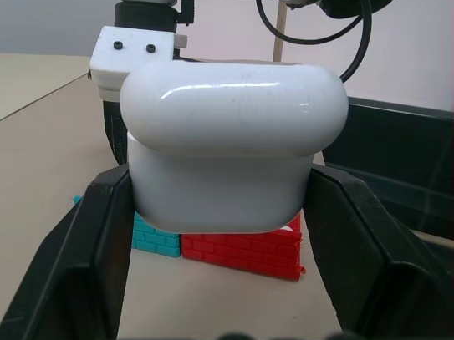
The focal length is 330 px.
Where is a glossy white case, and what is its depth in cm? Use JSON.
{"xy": [231, 134], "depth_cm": 7.0}
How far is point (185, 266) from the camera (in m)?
0.200
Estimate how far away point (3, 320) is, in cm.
5.5
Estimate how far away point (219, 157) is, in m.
0.076
